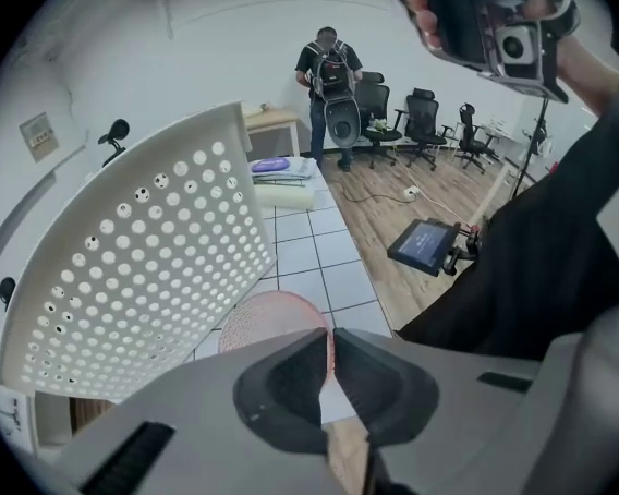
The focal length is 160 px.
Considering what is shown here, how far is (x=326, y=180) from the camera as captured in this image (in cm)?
179.3

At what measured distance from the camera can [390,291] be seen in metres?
0.966

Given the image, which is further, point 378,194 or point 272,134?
point 272,134

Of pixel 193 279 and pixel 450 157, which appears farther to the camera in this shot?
pixel 450 157

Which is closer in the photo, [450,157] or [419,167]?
[419,167]

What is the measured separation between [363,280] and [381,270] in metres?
0.938

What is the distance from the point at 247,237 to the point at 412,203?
5.667 feet

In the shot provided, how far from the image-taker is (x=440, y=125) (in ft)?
6.323

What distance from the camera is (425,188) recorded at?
158.7 centimetres

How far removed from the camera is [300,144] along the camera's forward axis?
7.075ft

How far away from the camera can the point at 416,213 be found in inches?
53.41

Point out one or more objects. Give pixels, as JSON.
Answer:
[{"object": "pink mesh disc", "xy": [267, 317]}]

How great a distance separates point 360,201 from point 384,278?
831mm

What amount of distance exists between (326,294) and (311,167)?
361 mm

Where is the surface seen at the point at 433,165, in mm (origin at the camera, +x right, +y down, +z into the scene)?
(1725, -1188, 1812)

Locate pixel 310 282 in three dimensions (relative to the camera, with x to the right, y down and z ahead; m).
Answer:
(0.000, 0.052, 0.239)

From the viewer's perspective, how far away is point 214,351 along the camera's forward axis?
0.180m

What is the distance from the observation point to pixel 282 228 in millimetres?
312
